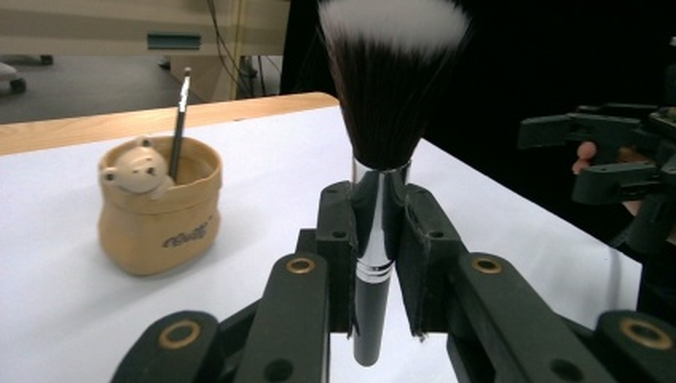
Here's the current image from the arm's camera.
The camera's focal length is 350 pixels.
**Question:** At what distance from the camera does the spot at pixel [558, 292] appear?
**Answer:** Approx. 14.3 inches.

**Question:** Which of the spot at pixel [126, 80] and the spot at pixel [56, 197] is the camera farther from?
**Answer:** The spot at pixel [126, 80].

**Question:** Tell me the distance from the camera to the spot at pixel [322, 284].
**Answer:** Approx. 2.6 inches.

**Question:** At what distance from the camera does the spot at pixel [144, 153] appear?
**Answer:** Approx. 8.0 inches.

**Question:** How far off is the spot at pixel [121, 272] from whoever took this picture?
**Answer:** Approx. 9.9 inches.

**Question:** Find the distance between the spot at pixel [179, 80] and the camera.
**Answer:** Approx. 78.2 inches.

